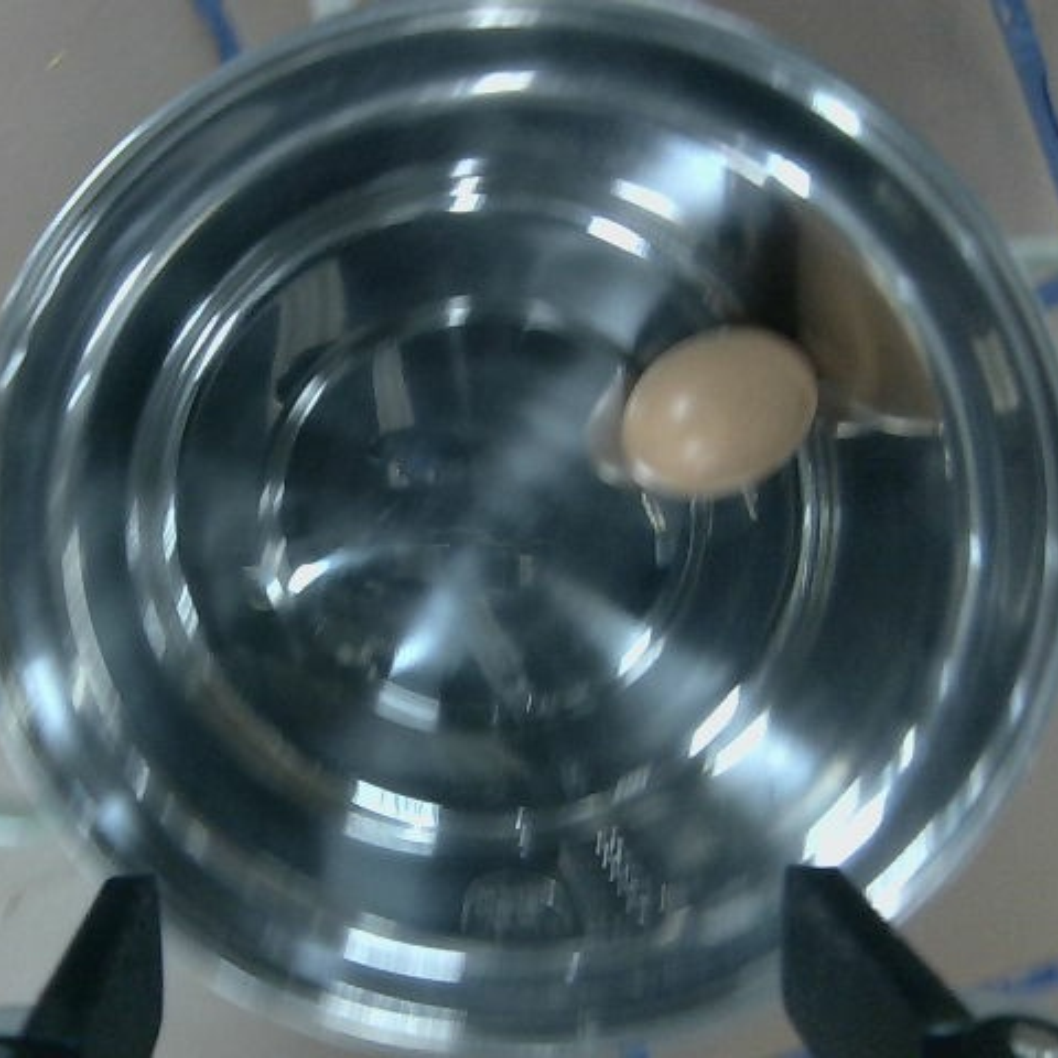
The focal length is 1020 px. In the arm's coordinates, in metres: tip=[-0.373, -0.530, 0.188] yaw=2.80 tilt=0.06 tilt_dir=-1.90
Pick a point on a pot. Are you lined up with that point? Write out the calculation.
Pot: pixel (470, 732)
Spot straight below the gripper: (431, 696)
Gap right in the image ~ 0.012 m
Gap up in the image ~ -0.011 m
Image right, in the arm's axes = (cos(yaw), sin(yaw)) = (cos(2.80), sin(2.80)) = (-0.942, 0.335)
Image up, in the arm's axes = (-sin(yaw), cos(yaw)) = (-0.335, -0.942)
Move = gap right * image right + gap up * image up = 0.012 * (-0.942, 0.335) + (-0.011) * (-0.335, -0.942) = (-0.008, 0.014) m
Goal = tip + move = (-0.373, -0.530) + (-0.008, 0.014) = (-0.381, -0.516) m
Length of the move = sqrt((-0.008)**2 + 0.014**2) = 0.016 m
Lined up (within 0.02 m)? 0.016 < 0.02, so yes
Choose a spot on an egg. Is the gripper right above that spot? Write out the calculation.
Egg: pixel (719, 408)
Spot straight below the gripper: (431, 696)
Gap right in the image ~ 0.077 m
Gap up in the image ~ 0.082 m
Image right, in the arm's axes = (cos(yaw), sin(yaw)) = (cos(2.80), sin(2.80)) = (-0.942, 0.335)
Image up, in the arm's axes = (-sin(yaw), cos(yaw)) = (-0.335, -0.942)
Move = gap right * image right + gap up * image up = 0.077 * (-0.942, 0.335) + 0.082 * (-0.335, -0.942) = (-0.100, -0.051) m
Goal = tip + move = (-0.373, -0.530) + (-0.100, -0.051) = (-0.473, -0.581) m
Length of the move = sqrt((-0.100)**2 + (-0.051)**2) = 0.112 m
Lined up (within 0.02 m)? 0.112 >= 0.02, so no
